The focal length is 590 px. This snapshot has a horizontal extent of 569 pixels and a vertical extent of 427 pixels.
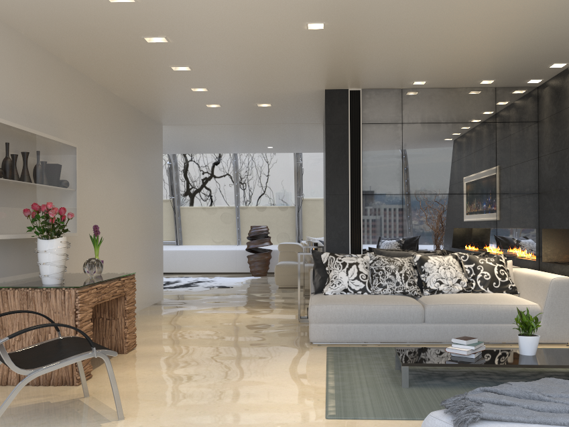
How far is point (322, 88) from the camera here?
7.33 meters

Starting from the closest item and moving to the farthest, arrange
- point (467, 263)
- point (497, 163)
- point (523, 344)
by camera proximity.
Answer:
1. point (523, 344)
2. point (467, 263)
3. point (497, 163)

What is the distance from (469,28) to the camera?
5.12 meters

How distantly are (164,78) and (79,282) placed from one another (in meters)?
2.90

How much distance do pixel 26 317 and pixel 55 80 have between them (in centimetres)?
254

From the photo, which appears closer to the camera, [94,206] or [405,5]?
[405,5]

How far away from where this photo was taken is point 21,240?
5.22 meters

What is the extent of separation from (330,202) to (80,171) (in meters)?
2.93

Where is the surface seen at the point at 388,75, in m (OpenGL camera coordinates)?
(1.17, 1.56, -6.71)

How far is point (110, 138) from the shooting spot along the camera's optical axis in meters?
7.47

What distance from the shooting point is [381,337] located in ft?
19.4

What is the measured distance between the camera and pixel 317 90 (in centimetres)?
743

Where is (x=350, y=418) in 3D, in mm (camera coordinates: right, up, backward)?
(408, -1273, -3656)

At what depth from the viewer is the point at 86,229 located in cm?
667

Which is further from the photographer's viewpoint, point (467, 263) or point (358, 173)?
point (358, 173)

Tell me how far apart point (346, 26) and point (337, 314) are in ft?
9.00

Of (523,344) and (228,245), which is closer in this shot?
(523,344)

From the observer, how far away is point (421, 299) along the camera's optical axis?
6287 millimetres

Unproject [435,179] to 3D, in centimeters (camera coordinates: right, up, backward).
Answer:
(187, 42, -729)

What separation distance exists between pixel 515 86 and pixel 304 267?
341 cm

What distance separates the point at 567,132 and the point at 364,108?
7.67 feet

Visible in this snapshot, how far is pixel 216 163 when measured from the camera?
1506 centimetres

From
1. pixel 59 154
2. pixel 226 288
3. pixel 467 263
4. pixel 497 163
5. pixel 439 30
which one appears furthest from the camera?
pixel 226 288
